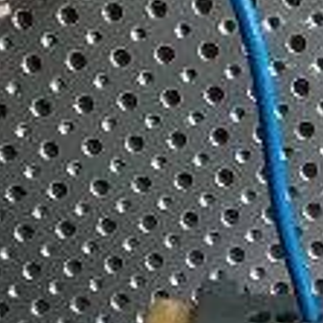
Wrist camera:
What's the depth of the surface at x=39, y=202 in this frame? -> approximately 437mm
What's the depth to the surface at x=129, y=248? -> approximately 437mm
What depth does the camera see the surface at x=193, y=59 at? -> approximately 403mm
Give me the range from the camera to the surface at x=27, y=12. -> approximately 417mm
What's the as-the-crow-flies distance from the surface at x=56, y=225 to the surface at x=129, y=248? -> approximately 36mm
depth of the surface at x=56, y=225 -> approximately 439mm
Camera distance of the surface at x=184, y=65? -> approximately 404mm
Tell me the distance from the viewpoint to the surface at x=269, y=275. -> approximately 426mm
